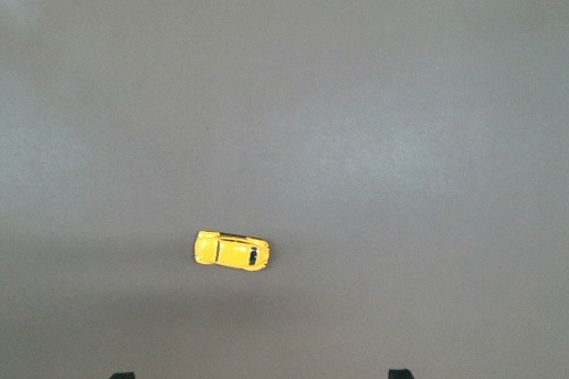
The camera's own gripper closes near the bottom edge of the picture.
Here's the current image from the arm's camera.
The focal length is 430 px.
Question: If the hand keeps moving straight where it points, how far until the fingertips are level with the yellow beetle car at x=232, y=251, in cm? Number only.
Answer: 41.5

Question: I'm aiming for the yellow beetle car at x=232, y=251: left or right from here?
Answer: left

